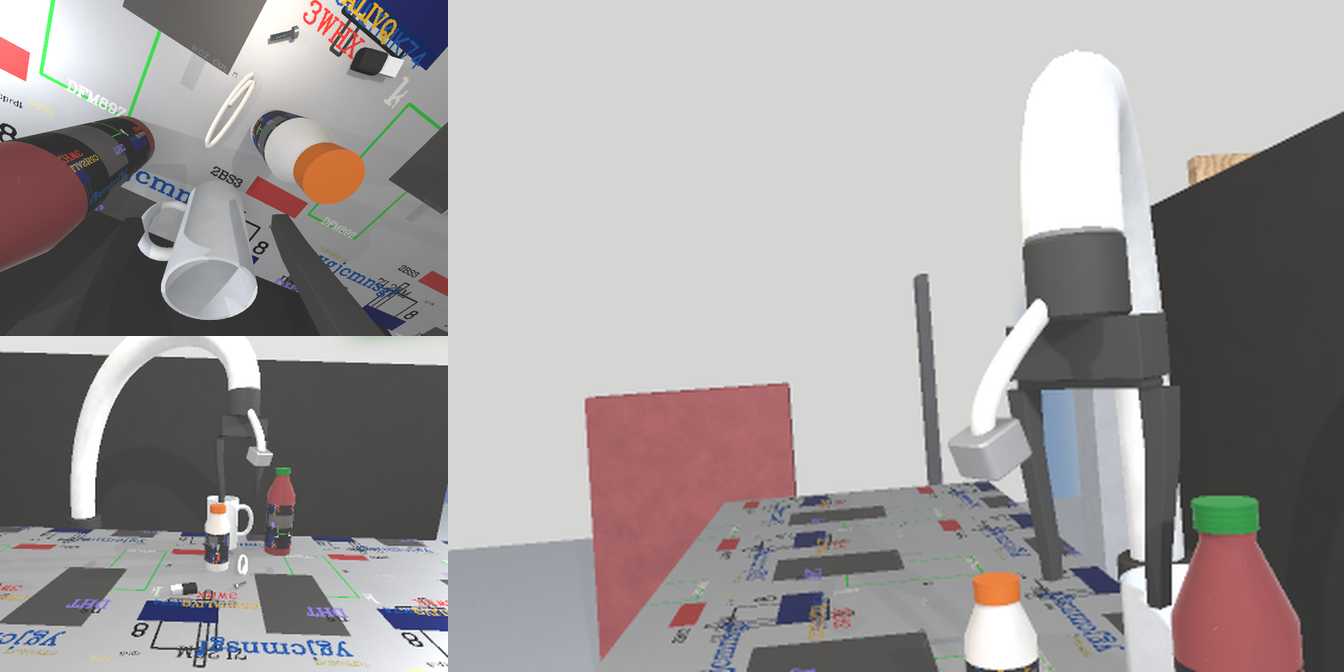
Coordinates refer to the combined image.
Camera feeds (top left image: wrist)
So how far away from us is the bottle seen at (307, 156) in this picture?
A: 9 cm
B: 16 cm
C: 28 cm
A
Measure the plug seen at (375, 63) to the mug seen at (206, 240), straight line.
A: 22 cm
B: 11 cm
A
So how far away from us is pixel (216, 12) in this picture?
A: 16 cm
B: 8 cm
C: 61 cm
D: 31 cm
A
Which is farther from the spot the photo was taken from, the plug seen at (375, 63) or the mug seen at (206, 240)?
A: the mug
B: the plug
B
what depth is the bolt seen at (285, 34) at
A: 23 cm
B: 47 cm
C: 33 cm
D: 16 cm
D
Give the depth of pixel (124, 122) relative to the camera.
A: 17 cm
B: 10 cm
A
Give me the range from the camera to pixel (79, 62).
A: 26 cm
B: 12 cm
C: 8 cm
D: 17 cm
D
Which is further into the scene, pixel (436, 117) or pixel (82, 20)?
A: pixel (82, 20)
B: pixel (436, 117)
B
